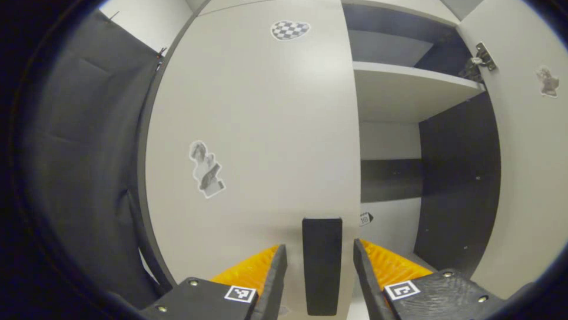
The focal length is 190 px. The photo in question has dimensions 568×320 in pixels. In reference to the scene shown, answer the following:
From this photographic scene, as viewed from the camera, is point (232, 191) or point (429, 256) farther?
point (429, 256)

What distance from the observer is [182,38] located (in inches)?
8.31

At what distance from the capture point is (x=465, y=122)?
0.695 ft

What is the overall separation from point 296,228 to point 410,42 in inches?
17.66

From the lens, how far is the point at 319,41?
17.7 cm

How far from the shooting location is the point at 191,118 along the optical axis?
0.188 meters

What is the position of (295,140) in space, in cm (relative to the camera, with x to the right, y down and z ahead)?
(1.1, -2.0, 17.0)

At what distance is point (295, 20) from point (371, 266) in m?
0.302

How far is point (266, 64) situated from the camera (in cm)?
18.2

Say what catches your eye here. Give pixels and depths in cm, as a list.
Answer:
- inner shelf (410, 91): 22.3 cm
- dark handle (322, 265): 12.3 cm

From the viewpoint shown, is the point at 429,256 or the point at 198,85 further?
the point at 429,256

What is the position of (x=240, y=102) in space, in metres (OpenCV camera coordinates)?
(-0.046, -0.066, 0.181)

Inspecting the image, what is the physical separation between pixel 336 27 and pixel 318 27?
2.5cm

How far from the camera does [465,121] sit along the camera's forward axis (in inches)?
8.29

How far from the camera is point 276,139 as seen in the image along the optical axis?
17.3cm

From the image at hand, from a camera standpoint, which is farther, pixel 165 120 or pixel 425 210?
pixel 425 210

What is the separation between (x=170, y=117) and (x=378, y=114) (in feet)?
1.239

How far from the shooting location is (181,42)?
20.9 cm
